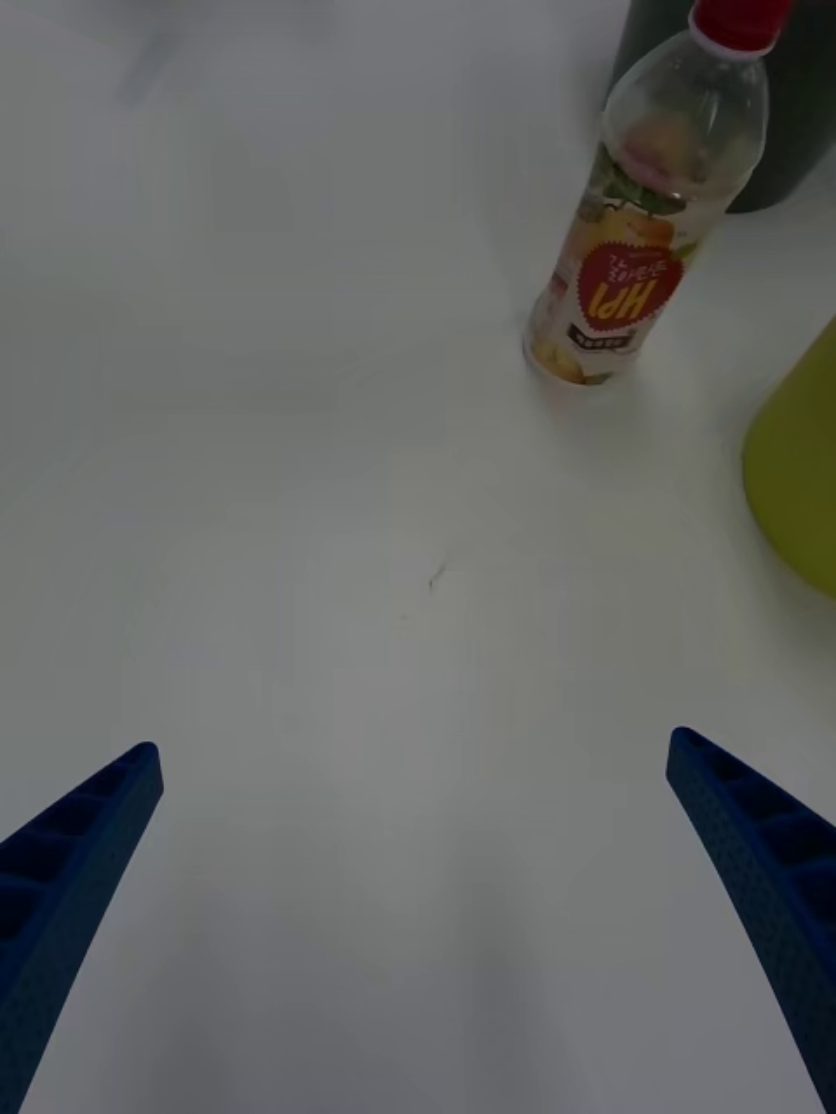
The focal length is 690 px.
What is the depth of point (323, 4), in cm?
50.1
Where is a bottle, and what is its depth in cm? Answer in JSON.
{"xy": [648, 209], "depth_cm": 28.5}
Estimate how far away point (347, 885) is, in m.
0.294
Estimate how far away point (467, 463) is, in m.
0.379
